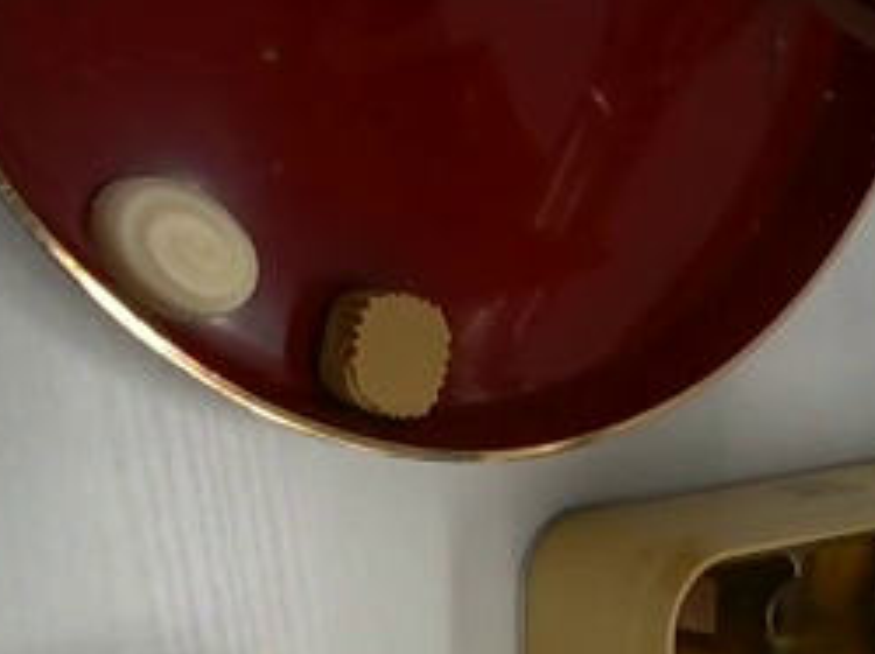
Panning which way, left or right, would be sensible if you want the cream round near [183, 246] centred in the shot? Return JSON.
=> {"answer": "left"}
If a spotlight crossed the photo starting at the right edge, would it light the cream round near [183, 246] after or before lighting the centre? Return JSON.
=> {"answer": "after"}
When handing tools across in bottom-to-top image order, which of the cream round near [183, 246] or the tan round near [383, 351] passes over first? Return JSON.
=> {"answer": "the tan round"}
